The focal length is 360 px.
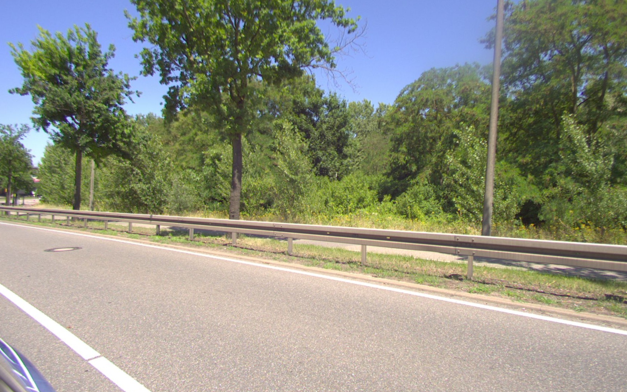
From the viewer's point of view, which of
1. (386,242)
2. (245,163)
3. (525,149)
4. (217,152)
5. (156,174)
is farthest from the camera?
(217,152)

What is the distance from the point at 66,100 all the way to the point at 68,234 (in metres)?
6.32

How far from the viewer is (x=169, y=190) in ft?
81.7

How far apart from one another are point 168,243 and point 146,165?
16.6 metres

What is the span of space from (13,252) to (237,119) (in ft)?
22.2

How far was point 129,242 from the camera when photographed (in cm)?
1100

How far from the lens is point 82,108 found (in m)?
16.6

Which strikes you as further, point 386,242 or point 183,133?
point 183,133

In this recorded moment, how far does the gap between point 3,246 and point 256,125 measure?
823 centimetres

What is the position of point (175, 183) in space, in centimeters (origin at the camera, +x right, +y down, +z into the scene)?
(-886, -78, 2297)

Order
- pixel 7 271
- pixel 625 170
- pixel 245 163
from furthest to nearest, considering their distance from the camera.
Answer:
pixel 245 163 > pixel 625 170 > pixel 7 271

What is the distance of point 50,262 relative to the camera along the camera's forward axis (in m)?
7.74

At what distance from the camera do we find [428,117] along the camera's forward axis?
23739 mm

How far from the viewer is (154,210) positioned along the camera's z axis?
25241 millimetres

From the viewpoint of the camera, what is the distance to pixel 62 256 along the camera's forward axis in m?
8.61

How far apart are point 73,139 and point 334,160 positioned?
18.0 metres

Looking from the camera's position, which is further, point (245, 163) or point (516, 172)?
point (245, 163)

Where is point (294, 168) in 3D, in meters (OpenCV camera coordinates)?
(-0.93, -1.32, 17.97)

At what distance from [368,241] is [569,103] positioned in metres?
19.2

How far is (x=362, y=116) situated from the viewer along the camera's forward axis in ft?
159

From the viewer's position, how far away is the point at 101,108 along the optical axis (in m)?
16.6

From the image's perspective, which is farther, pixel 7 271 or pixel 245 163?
pixel 245 163

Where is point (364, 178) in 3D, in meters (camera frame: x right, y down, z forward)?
(3.37, -1.11, 23.63)
